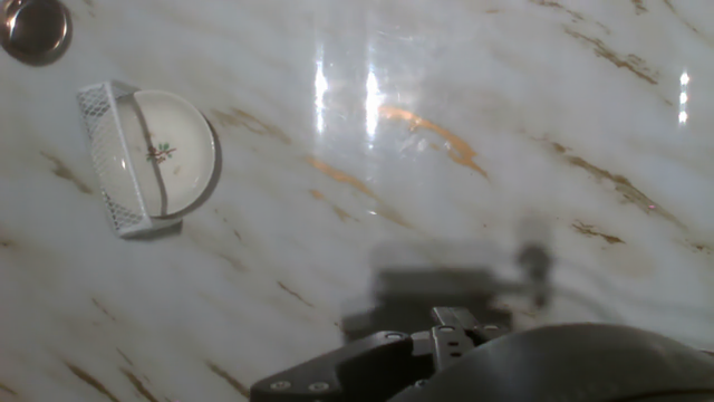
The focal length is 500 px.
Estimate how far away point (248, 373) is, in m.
0.441
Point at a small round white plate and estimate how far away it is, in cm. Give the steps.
Location: (167, 132)
Edge pixels: (153, 91), (190, 206)
Apparent size = √((190 − 153)² + (206 − 91)²) = 121 px
Real size ≈ 9.8 cm
Depth = focal length × real size ÷ apparent size = 500 × 9.8 ÷ 121 = 40.5 cm
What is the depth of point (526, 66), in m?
0.421
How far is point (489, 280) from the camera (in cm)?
43.1
